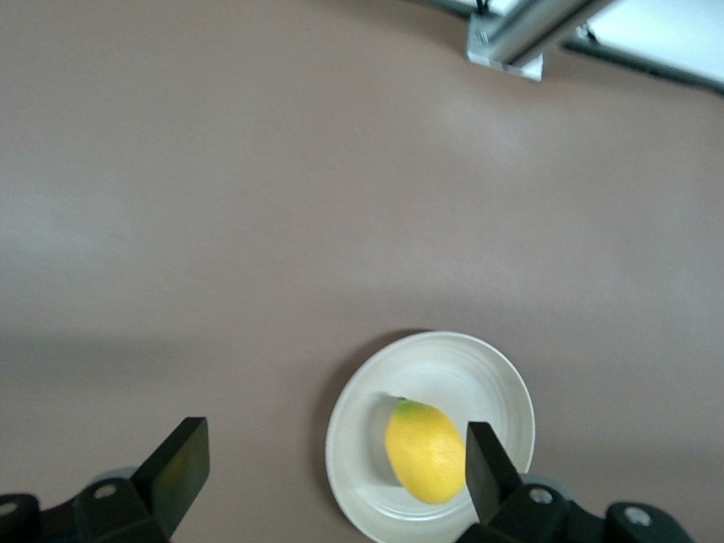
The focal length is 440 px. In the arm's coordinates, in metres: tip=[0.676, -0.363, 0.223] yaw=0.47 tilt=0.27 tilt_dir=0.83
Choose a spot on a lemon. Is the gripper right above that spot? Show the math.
Lemon: at (424, 453)
Going straight down, the gripper lands at: (289, 351)
Offset right in the picture ≈ 0.098 m
Offset up in the picture ≈ -0.076 m
Picture right, in the arm's axes = (cos(yaw), sin(yaw)) = (cos(0.47), sin(0.47)) = (0.892, 0.453)
Picture up, in the arm's axes = (-sin(yaw), cos(yaw)) = (-0.453, 0.892)
Move = offset right · picture right + offset up · picture up = 0.098 · (0.892, 0.453) + (-0.076) · (-0.453, 0.892) = (0.122, -0.023) m
Target = tip + move = (0.676, -0.363) + (0.122, -0.023) = (0.798, -0.386) m
Length of the move = √(0.122² + (-0.023)²) = 0.124 m
Lined up (within 0.02 m)? 0.124 ≥ 0.02, so no
